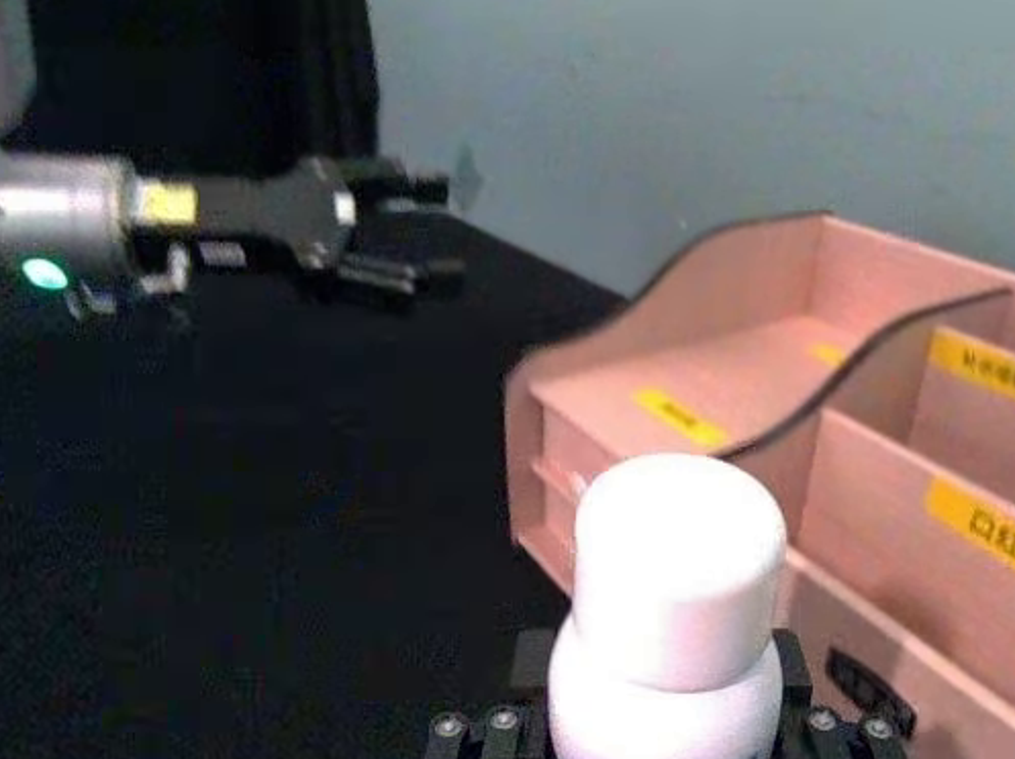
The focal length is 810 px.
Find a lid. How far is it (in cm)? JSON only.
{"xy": [681, 537], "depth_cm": 11.9}
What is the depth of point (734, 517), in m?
0.123
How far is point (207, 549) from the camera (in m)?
0.369
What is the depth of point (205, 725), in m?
0.283
